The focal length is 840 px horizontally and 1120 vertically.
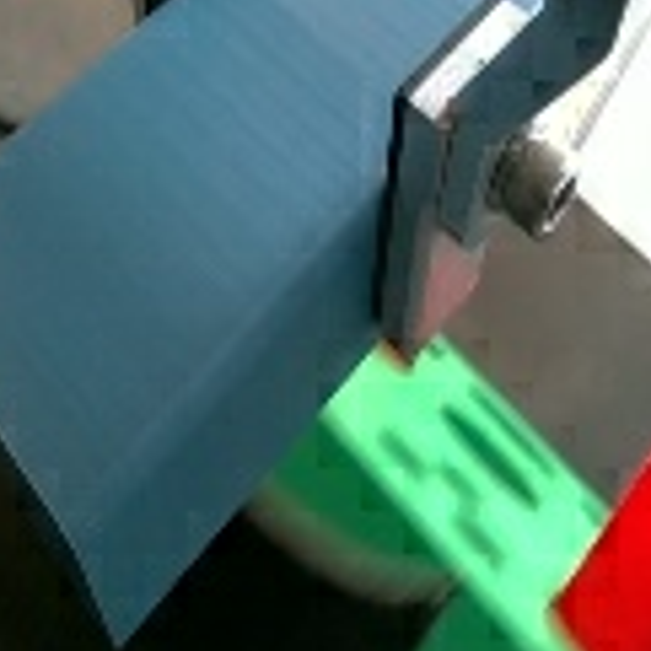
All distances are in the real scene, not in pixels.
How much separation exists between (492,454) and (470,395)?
0.147ft

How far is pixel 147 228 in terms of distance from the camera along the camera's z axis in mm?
110

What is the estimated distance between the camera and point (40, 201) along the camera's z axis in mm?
112

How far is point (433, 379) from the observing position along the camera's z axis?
1.282 feet

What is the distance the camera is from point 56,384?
0.10 metres

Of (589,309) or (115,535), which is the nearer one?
(115,535)

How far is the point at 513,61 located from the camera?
0.336 ft

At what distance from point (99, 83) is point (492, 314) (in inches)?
19.03

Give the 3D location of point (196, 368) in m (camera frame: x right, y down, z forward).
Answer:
(-0.016, 0.004, 0.103)

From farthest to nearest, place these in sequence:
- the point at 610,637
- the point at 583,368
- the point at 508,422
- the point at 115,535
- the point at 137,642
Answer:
the point at 583,368 > the point at 508,422 > the point at 610,637 > the point at 137,642 > the point at 115,535

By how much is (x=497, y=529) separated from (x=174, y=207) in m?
0.21

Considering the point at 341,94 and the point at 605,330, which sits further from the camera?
the point at 605,330

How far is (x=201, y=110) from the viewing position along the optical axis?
0.12 meters

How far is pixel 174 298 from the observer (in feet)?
0.35

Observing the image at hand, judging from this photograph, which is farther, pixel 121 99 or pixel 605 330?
pixel 605 330

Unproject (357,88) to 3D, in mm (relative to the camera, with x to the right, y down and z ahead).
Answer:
(4, -25, 122)

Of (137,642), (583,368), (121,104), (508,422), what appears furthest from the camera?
(583,368)

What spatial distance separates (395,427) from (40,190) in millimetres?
198

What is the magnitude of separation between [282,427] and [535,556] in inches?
7.80

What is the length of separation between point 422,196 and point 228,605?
80mm

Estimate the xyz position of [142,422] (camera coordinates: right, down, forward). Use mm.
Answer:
(-22, 9, 99)

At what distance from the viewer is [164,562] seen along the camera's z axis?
0.12 m

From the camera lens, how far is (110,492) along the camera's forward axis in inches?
3.79
